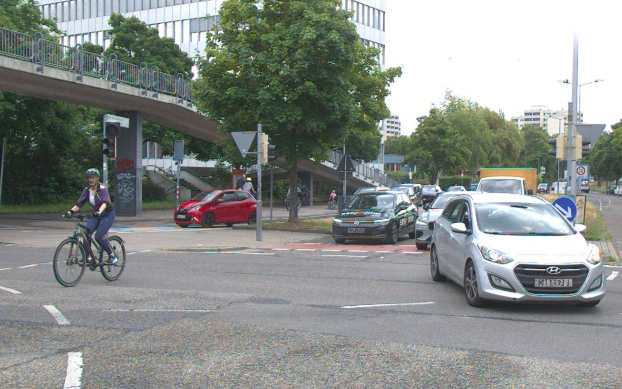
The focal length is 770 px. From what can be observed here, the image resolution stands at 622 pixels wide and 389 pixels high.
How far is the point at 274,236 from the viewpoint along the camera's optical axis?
24633mm

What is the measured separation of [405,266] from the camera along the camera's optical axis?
49.9 ft

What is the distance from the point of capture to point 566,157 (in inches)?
773

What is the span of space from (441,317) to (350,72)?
1969 cm

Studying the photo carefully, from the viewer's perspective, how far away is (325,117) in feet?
84.5

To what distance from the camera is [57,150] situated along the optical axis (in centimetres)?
4255

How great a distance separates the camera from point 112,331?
27.2 feet

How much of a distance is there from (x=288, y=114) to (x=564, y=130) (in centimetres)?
907

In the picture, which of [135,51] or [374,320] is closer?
[374,320]

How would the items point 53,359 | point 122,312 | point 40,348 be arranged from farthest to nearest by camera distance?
point 122,312, point 40,348, point 53,359

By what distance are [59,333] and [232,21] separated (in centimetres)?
1927

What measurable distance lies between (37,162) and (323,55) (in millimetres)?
24377

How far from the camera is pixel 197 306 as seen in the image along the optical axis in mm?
10246

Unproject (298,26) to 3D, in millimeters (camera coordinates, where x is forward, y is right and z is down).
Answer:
(24723, -379, -5130)

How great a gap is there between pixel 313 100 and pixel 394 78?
4272mm

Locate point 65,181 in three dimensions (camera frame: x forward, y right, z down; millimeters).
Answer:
(43706, -13647, -681)

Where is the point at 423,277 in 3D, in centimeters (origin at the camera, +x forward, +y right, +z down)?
(1358, 201, 140)

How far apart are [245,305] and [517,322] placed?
3.61m

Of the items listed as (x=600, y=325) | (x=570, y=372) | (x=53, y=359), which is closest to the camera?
(x=570, y=372)

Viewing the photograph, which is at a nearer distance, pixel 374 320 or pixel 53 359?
pixel 53 359

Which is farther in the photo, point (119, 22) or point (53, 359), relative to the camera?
point (119, 22)

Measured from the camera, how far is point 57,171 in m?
42.7

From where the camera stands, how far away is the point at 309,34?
24054 millimetres
